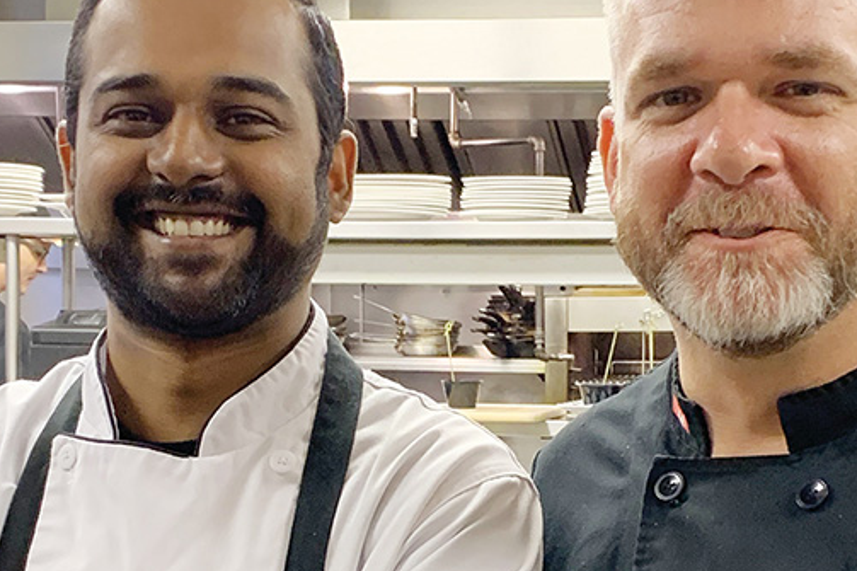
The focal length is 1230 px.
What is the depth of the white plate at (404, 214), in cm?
352.3
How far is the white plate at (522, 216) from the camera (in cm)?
349.0
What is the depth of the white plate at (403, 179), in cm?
354.9
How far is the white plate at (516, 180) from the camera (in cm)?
348.4
